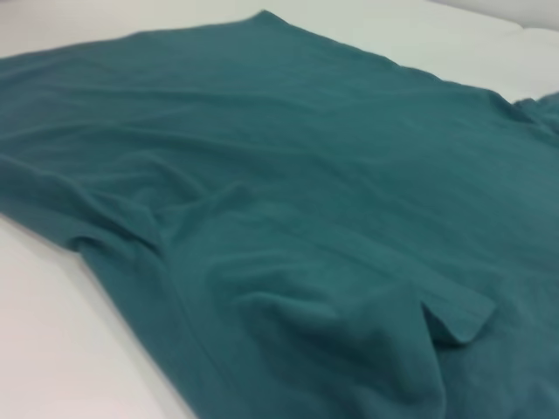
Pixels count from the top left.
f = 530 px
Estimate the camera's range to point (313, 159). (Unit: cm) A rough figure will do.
44 cm or so.

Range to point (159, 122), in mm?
491 mm.

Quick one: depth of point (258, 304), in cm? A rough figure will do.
29 cm, roughly.

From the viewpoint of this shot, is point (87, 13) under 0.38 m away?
no

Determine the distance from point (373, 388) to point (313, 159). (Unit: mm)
It's about 228 mm.

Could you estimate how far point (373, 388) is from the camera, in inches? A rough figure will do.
Estimated at 10 in.

